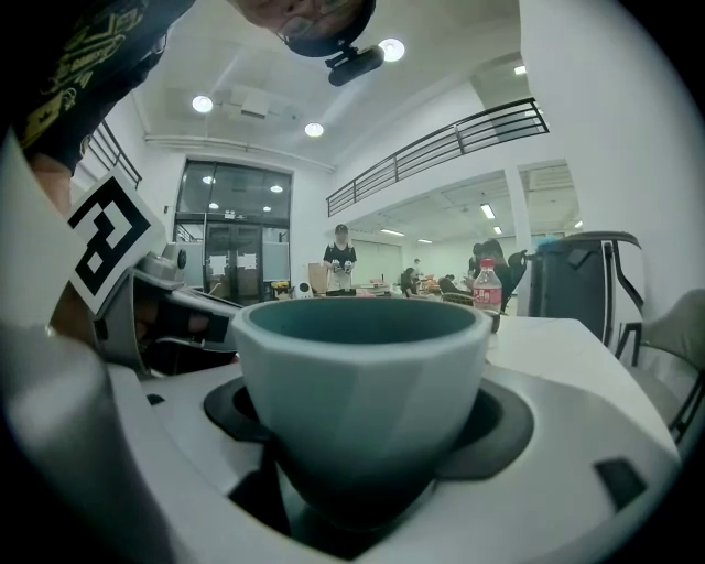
<question>Depth-wise, point column 221, row 208 or point column 488, row 197: which comes first?</question>
<answer>point column 488, row 197</answer>
<question>Depth reading at point column 382, row 251? (Unit: metres) Round it. Digits only.</question>
<answer>7.1</answer>
<question>Say the depth of point column 332, row 224. (Unit: metres) Round it. Digits only.</question>
<answer>5.4</answer>
<question>Which lies at the greater depth: point column 303, row 172 or point column 320, row 136?</question>
<answer>point column 303, row 172</answer>
<question>How far from the camera would you say point column 238, row 149 is? (Unit: metres) Round it. Digits only.</question>
<answer>3.7</answer>
